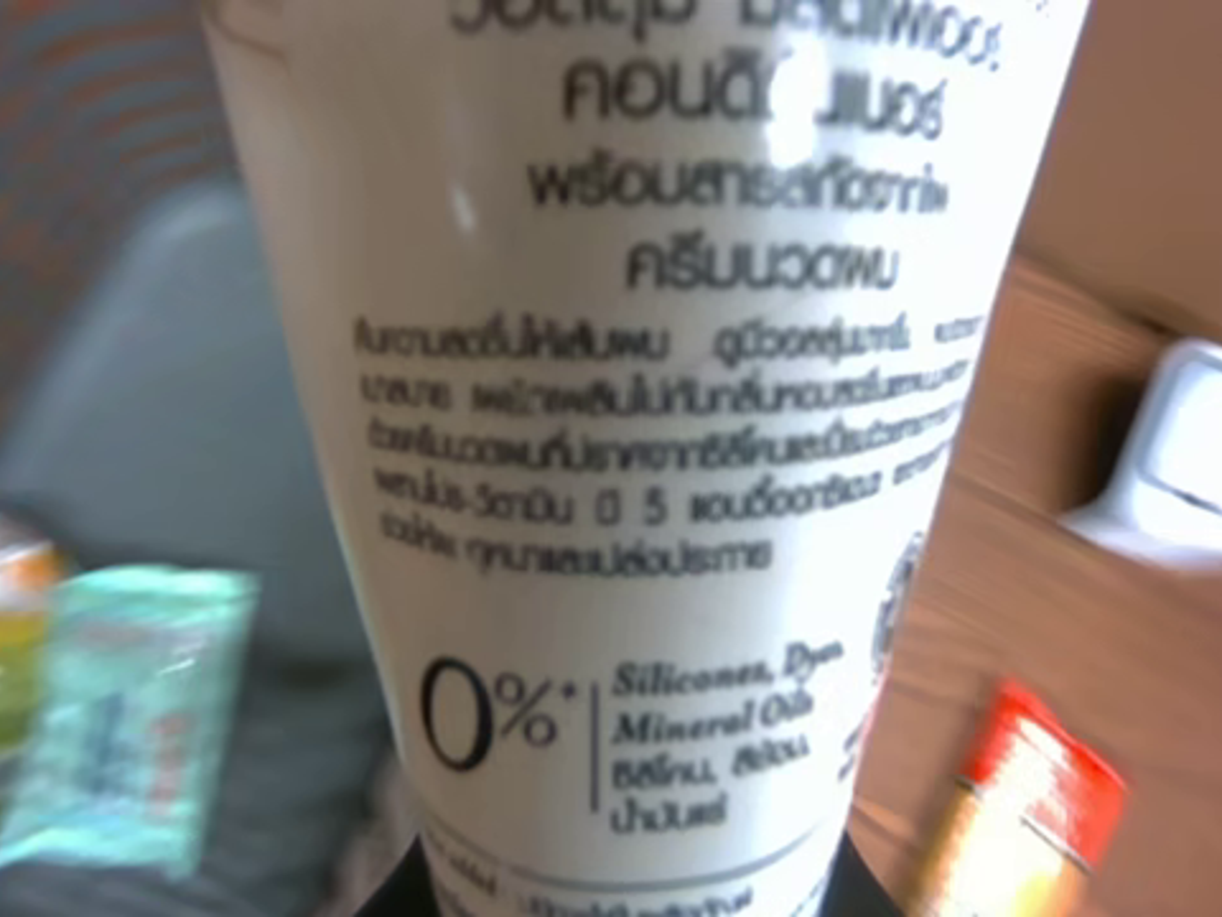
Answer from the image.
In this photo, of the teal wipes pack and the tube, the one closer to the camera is the tube.
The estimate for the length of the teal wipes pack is 0.134 meters.
